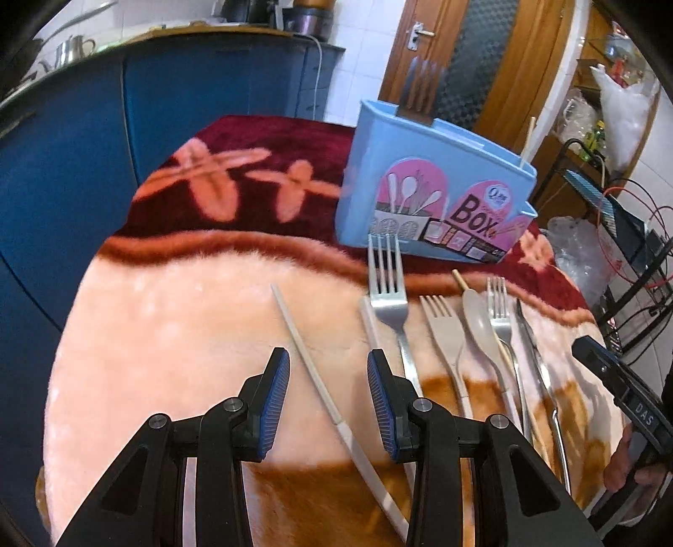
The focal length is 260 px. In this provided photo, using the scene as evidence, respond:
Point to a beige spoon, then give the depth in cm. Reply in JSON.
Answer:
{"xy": [480, 320], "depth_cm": 16.5}

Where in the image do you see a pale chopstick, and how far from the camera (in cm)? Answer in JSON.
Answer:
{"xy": [311, 370], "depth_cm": 13.3}

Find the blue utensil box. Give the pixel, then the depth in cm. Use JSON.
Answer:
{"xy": [429, 189], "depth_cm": 16.3}

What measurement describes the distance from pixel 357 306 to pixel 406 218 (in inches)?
3.04

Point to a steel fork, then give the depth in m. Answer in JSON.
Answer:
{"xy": [389, 295], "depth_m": 0.173}

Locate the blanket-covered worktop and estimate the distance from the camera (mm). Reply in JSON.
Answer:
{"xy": [177, 320], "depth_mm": 134}

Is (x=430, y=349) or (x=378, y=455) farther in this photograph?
(x=430, y=349)

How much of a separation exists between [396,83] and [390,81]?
3.7cm

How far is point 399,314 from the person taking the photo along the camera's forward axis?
0.547 feet

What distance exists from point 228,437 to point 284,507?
0.07 metres

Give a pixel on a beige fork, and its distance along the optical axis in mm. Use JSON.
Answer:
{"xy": [444, 333], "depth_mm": 158}

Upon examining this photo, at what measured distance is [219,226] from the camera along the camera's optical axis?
0.19m

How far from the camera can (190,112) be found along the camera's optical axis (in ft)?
1.64

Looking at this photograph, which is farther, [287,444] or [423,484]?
[287,444]

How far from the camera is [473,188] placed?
16.0cm

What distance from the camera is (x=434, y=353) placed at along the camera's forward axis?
6.07 inches

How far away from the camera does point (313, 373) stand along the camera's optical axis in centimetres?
13.2

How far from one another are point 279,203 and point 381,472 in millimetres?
215

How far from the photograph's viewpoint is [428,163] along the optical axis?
14.7 cm

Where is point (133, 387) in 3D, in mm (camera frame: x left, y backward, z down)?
(108, -104, 55)

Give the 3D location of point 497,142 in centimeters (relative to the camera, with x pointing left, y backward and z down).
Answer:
(-91.9, -104.7, -80.1)

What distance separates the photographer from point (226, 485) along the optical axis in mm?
45

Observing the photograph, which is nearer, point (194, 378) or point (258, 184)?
point (194, 378)
